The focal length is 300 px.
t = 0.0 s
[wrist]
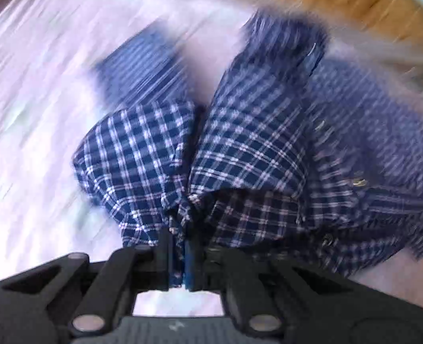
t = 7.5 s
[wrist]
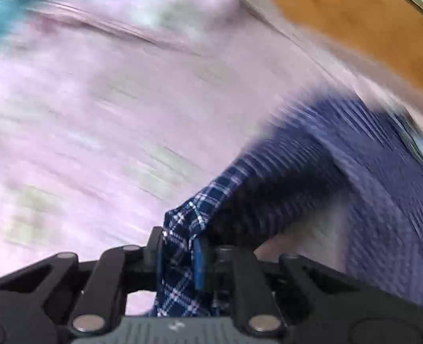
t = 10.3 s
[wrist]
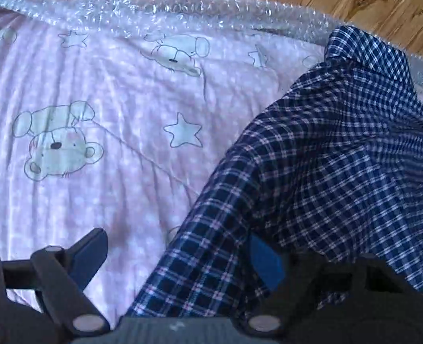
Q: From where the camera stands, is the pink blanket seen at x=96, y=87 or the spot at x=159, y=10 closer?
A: pink blanket seen at x=96, y=87
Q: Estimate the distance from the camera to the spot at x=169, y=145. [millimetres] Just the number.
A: 191
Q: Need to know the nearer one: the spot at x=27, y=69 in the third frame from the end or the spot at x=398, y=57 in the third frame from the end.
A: spot at x=27, y=69 in the third frame from the end
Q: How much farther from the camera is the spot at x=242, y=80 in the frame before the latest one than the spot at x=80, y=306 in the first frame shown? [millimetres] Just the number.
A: 291
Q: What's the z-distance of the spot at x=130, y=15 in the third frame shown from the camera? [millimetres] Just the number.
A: 221
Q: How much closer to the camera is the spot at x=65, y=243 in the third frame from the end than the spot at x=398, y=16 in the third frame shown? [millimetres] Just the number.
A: 97
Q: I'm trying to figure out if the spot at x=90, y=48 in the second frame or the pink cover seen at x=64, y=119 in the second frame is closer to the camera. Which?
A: pink cover seen at x=64, y=119 in the second frame
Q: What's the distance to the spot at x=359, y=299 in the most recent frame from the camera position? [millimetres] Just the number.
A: 66
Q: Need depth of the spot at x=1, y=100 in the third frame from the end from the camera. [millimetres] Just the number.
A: 239
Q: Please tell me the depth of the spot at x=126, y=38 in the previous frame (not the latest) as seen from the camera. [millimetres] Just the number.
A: 330
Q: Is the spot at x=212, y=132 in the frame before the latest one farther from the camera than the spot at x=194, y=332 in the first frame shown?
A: Yes
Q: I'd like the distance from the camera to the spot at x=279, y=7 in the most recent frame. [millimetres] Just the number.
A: 263
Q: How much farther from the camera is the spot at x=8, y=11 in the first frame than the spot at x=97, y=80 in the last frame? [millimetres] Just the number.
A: 107
